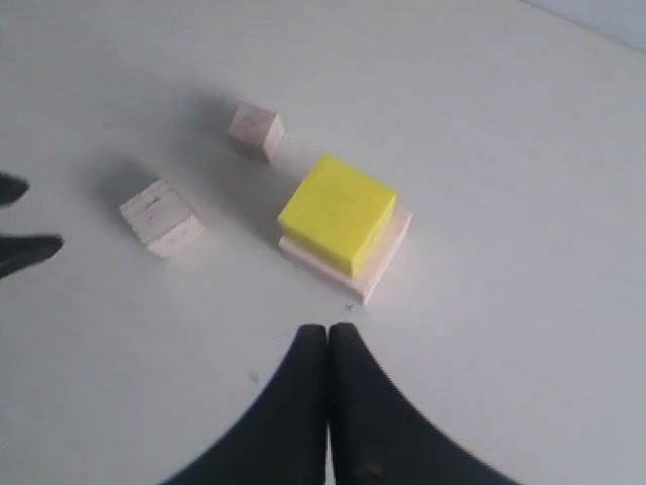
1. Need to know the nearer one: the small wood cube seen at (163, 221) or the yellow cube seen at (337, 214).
The yellow cube.
